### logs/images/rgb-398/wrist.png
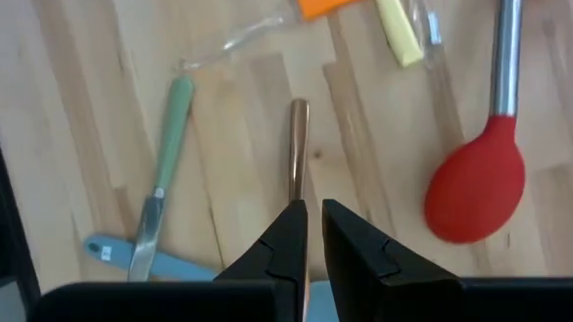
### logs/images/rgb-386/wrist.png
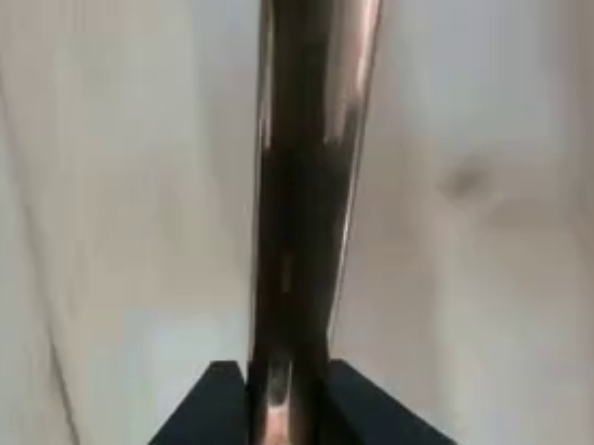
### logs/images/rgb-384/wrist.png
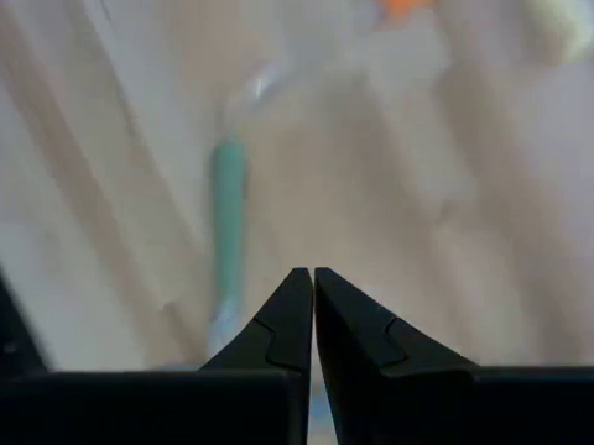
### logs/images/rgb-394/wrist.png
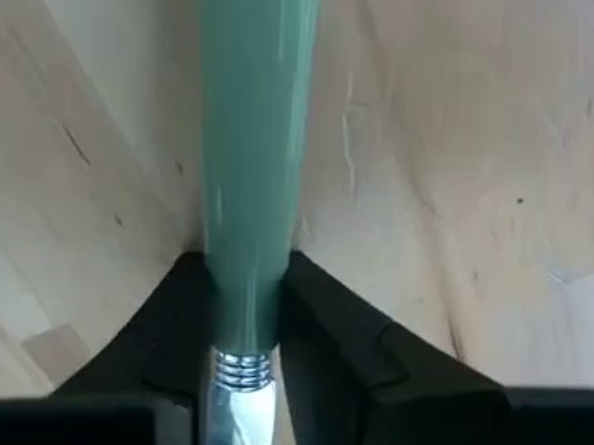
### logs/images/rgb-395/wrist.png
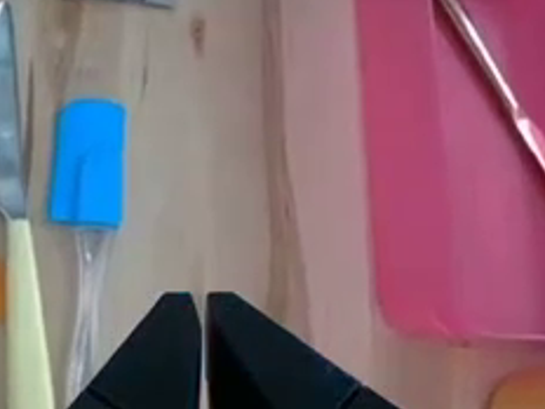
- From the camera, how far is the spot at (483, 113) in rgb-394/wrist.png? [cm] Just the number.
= 9.0
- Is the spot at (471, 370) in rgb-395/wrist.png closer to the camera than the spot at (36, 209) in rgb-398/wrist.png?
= No.
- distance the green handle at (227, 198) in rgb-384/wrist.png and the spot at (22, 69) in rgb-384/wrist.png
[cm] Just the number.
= 15.4
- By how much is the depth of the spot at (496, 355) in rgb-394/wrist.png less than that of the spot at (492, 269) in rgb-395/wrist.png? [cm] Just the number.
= 31.3
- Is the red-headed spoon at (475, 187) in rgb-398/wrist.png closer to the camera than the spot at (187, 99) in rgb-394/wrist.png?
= No.
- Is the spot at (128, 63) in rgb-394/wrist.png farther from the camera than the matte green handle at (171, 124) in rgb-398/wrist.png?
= No.
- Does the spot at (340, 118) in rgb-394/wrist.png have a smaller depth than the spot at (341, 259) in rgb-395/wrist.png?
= Yes.
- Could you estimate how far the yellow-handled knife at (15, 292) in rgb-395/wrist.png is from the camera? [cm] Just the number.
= 30.6
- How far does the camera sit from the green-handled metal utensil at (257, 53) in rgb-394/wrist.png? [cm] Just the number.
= 7.5
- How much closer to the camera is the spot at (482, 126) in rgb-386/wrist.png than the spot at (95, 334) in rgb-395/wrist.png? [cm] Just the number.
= 16.8
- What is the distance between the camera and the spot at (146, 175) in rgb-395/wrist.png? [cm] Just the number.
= 35.4
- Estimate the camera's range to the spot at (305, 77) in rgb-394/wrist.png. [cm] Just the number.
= 8.0
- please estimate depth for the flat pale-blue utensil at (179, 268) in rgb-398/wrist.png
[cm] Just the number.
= 27.8
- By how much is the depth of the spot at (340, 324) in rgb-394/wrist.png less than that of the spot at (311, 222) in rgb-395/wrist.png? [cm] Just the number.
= 30.9
